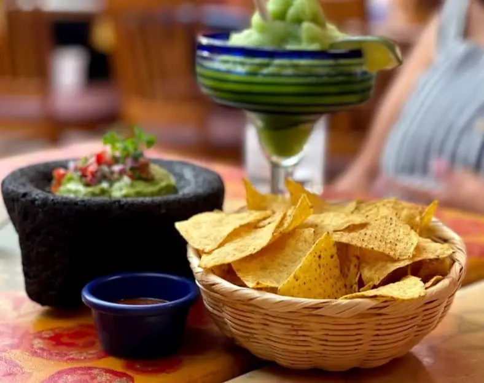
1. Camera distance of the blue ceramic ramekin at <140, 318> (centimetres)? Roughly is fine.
74 cm
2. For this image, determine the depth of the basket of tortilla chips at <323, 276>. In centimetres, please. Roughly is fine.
72 cm
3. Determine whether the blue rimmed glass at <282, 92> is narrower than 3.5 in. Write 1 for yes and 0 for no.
0
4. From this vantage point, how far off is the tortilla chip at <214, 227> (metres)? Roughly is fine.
0.78 m
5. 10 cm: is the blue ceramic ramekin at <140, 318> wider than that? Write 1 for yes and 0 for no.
0
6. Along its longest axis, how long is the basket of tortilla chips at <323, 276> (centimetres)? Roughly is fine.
17 cm
